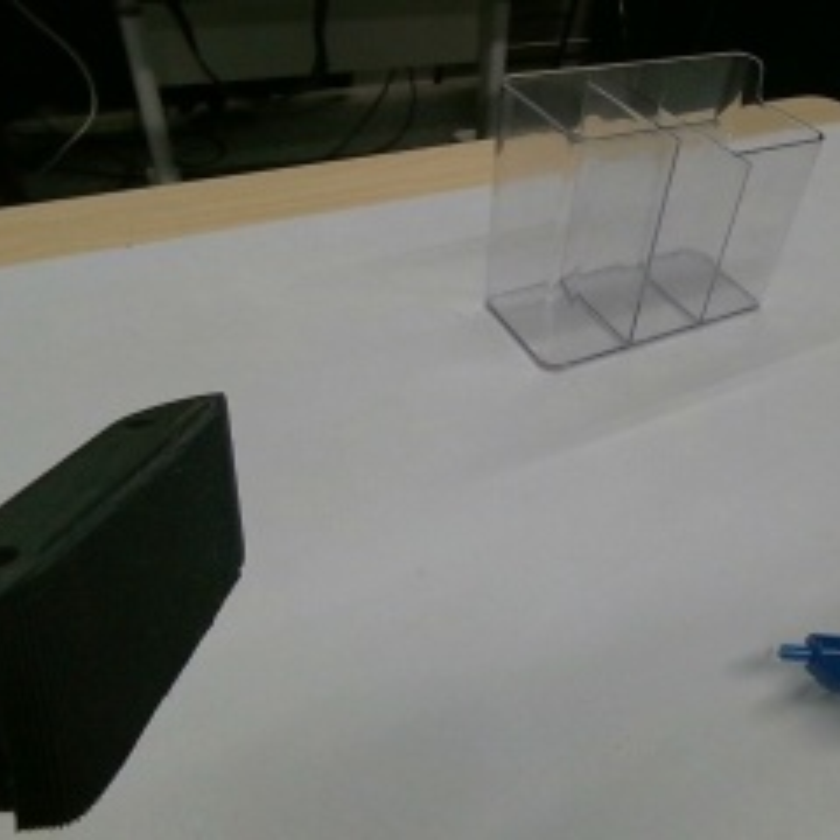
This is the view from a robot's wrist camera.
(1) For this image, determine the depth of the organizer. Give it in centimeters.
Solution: 27.3
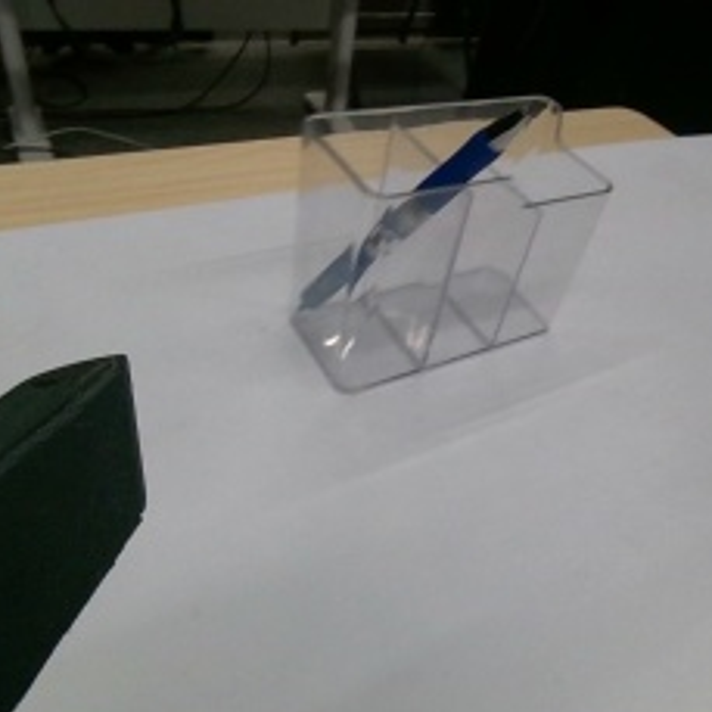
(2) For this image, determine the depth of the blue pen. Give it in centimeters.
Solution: 23.8
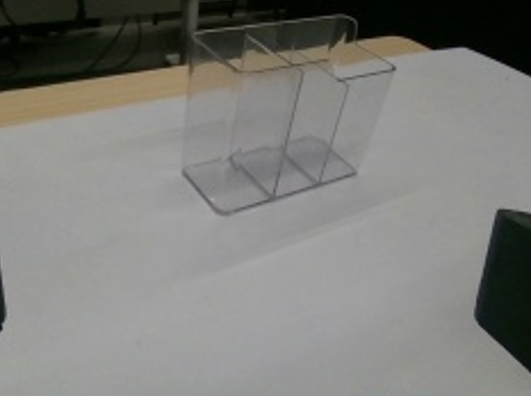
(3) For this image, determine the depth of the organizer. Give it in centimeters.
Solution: 27.9
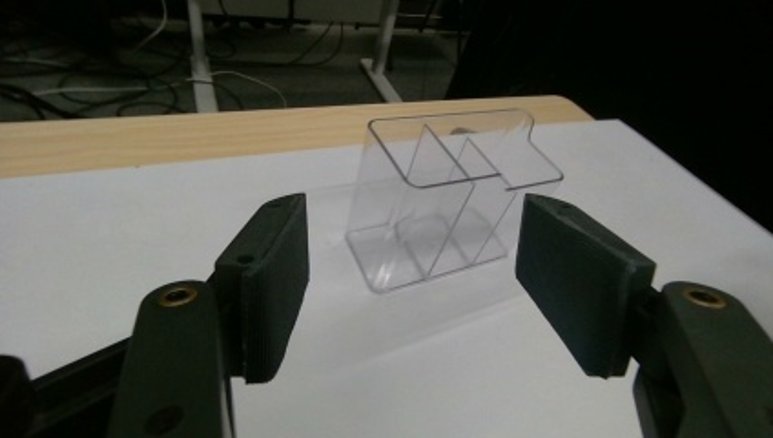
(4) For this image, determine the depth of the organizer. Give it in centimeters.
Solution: 25.9
